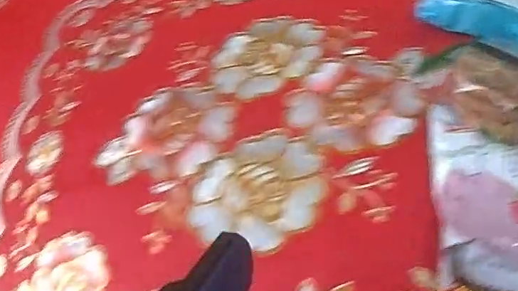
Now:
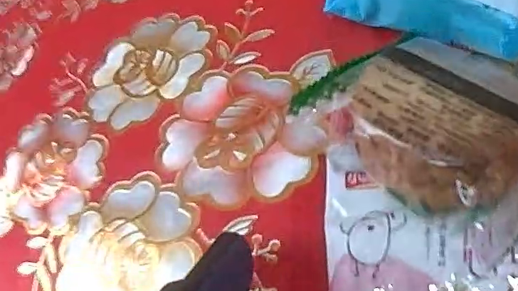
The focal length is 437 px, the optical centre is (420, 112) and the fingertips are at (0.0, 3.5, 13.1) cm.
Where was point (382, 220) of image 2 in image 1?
[476, 151]
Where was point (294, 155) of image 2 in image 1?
[399, 117]
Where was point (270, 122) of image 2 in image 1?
[380, 94]
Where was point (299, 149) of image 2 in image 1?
[405, 111]
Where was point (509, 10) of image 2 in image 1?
out of view
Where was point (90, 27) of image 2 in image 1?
[203, 22]
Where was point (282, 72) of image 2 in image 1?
[386, 61]
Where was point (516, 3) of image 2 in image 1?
out of view
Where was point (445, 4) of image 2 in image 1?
[507, 15]
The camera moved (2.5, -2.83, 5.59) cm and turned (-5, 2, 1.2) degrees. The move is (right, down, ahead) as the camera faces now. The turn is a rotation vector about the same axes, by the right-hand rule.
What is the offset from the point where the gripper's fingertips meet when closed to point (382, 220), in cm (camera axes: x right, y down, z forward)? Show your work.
Match in image 1: (476, 151)
Lens distortion: small
Without the rotation = (476, 151) rotated by (5, -2, -1.2) degrees = (461, 112)
Parallax in y = 112 - 220 = -108 px
Pixels from centre = 112 - 112 = 0 px
Depth = (focal length × move down - pixels from centre × move ahead) / parallax = (437 × (-2.83) - 0 × 5.59) / (-108) = (-1236.71 - 0) / (-108) = -1236.71 / (-108) = 11.5 cm
Right of the camera = (x - centre x) × depth / focal length = (382 - 420) × 11.5 / 437 = -1.0 cm
Down from the camera = (y - centre y) × depth / focal length = (220 - 112) × 11.5 / 437 = 2.8 cm
From the fingertips = (right, down, depth) - fingertips = (-1.0, 2.8, 11.5) - (0.0, 3.5, 13.1) = (-1.0, -0.7, -1.6) cm
Between the fingers? yes
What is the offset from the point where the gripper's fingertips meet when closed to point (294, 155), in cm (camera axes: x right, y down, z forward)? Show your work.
Match in image 1: (399, 117)
Lens distortion: small
Without the rotation = (399, 117) rotated by (5, -2, -1.2) degrees = (383, 79)
Parallax in x = 383 - 294 = 89 px
Pixels from centre = 383 - 420 = -37 px
Depth = (focal length × move right - pixels from centre × move ahead) / parallax = (437 × 2.5 - (-37) × 5.59) / 89 = (1092.5 - (-206.83)) / 89 = 1299.33 / 89 = 14.6 cm
Right of the camera ≈ -4.4 cm
Down from the camera ≈ 1.5 cm
From the fingertips = (right, down, depth) - fingertips = (-4.4, 1.5, 14.6) - (0.0, 3.5, 13.1) = (-4.4, -2.0, 1.5) cm
Between the fingers? no
